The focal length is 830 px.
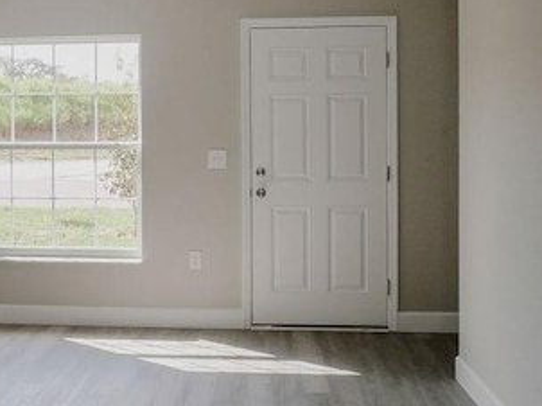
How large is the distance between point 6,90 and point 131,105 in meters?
0.91

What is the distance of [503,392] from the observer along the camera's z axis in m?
3.90

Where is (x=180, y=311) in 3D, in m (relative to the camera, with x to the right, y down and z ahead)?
(-0.61, 0.73, 5.64)

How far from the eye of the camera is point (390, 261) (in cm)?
564

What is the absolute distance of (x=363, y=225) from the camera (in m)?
5.63

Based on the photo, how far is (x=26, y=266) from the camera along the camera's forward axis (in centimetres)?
564

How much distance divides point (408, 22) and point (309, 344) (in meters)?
2.15

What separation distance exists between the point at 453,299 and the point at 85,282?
2431 millimetres

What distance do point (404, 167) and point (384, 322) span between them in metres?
1.02

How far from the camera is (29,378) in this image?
4.45 m

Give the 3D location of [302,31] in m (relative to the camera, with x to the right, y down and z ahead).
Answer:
(0.21, -1.13, 5.50)

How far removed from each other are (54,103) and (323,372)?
2.56 meters

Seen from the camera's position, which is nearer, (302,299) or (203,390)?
(203,390)

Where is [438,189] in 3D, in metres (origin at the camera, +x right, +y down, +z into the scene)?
(1.07, -0.10, 5.62)

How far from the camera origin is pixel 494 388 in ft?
13.2

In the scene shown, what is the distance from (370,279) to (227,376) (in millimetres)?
1434

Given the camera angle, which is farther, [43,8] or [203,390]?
[43,8]

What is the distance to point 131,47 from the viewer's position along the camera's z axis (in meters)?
5.60

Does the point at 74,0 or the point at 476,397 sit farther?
the point at 74,0

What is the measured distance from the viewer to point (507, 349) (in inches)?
150

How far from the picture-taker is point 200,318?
18.5ft
